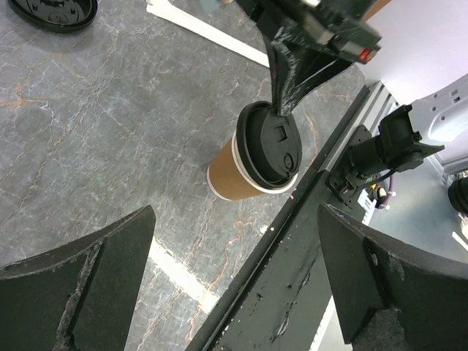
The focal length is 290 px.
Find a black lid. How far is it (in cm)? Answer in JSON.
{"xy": [268, 139], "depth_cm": 26.2}
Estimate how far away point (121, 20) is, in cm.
37.8
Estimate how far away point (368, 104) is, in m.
0.653
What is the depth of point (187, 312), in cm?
30.7
